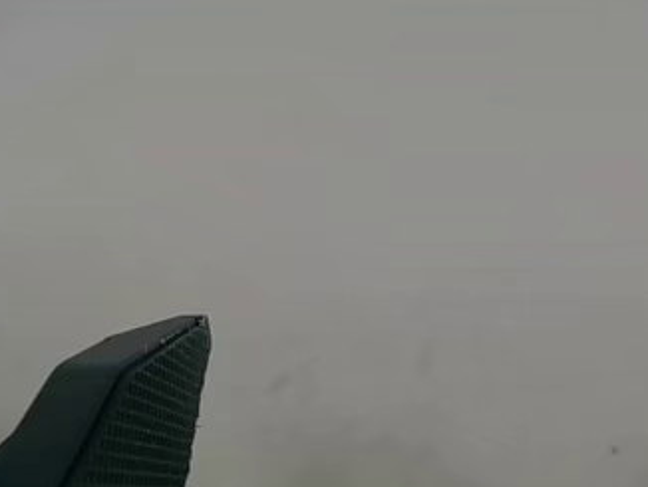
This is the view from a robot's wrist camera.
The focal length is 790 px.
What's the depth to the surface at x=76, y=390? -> 76 mm
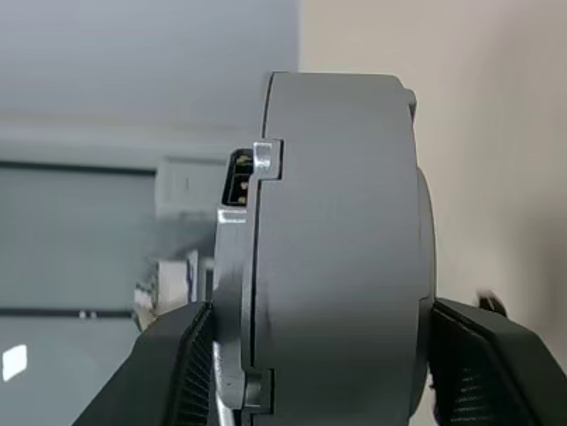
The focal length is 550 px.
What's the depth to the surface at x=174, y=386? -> 68 mm
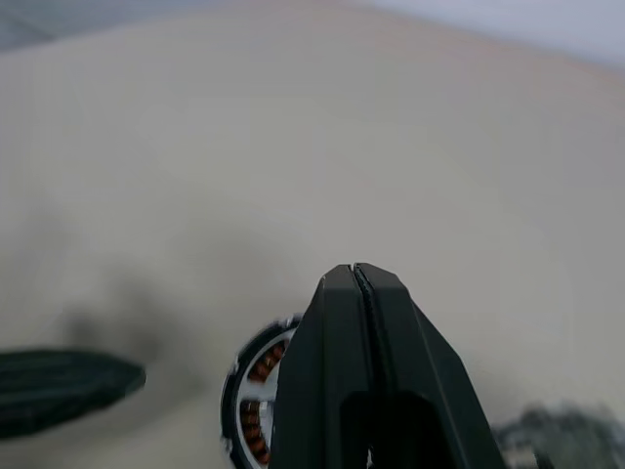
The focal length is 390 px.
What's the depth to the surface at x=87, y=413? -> 159 mm
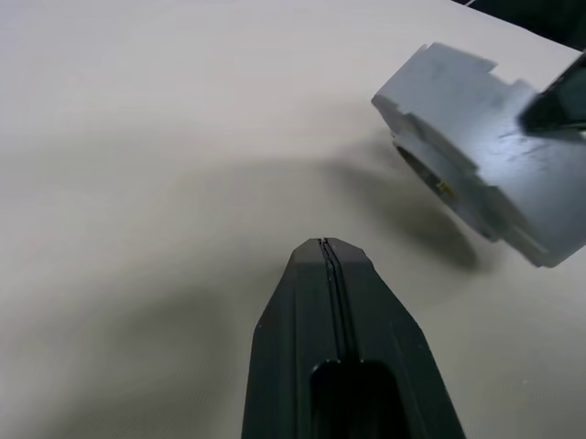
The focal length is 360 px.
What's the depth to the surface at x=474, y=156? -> 100 mm
